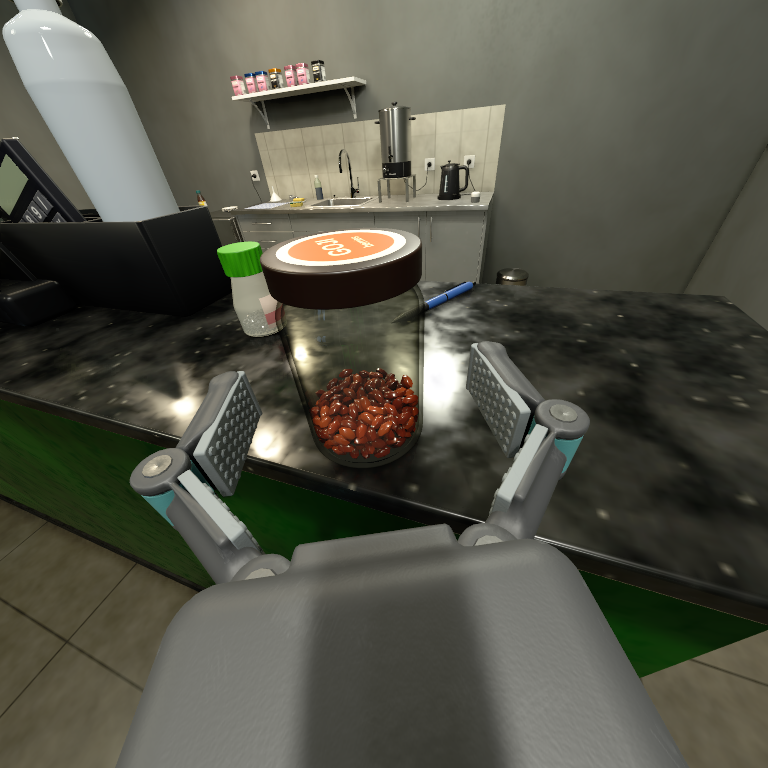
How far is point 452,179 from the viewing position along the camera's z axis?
2223 millimetres

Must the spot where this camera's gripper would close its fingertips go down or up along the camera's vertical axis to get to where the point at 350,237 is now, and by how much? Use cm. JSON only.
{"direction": "up", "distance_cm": 6.7}

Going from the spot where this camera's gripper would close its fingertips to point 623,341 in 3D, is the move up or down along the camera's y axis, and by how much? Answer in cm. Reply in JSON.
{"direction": "up", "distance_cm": 3.4}

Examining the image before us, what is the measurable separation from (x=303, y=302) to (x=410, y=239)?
5.7 centimetres

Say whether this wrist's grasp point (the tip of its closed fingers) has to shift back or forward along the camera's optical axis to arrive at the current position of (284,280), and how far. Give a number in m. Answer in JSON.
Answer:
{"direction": "back", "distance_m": 0.023}

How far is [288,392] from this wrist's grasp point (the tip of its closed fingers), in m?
0.12

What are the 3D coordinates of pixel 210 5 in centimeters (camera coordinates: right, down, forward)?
(-135.4, -295.4, 234.9)

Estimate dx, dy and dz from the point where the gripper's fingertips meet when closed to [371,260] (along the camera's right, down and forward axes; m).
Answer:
(0.005, -0.044, -0.023)

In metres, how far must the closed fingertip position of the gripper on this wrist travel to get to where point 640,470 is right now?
0.16

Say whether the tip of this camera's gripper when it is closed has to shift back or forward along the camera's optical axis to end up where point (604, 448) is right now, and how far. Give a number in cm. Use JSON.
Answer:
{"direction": "forward", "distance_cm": 4.1}

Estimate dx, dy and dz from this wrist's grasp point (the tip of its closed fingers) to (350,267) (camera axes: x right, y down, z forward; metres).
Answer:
(-0.002, -0.039, -0.028)

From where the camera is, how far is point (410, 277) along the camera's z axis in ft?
0.40

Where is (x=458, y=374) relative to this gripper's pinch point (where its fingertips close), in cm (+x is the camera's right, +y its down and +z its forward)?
(6.9, -0.5, 10.5)

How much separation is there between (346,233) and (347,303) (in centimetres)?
5.8

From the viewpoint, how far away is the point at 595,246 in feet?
8.14

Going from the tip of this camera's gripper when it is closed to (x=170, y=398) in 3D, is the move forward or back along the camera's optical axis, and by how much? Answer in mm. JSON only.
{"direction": "forward", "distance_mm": 107}

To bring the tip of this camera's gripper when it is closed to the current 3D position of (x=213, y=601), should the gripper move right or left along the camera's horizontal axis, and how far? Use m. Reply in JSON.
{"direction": "left", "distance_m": 0.018}

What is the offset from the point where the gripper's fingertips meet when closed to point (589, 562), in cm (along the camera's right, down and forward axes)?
(10.3, 8.3, 0.0)

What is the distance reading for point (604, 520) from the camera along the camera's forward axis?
0.474ft

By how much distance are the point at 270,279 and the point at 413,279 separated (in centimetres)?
5.7
